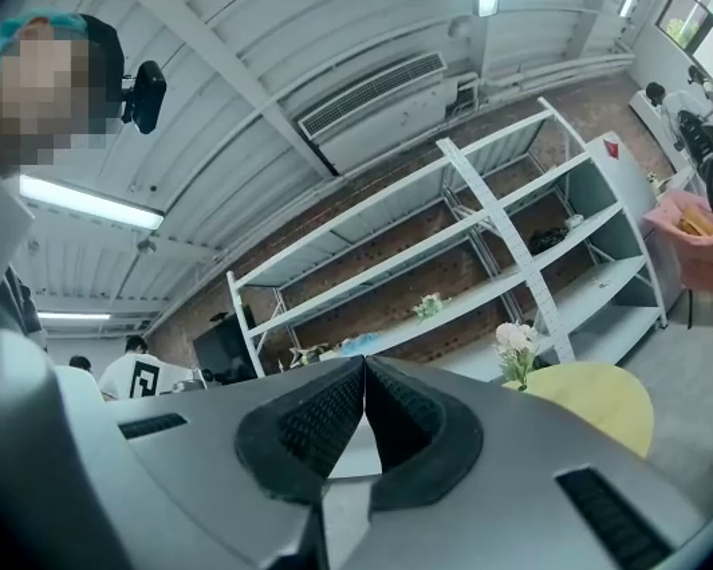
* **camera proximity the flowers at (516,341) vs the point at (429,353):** The flowers at (516,341)
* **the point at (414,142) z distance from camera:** 5.3 feet
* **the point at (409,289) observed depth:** 5.8 feet
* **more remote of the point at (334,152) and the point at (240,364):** The point at (240,364)
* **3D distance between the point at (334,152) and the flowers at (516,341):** 5.9 feet
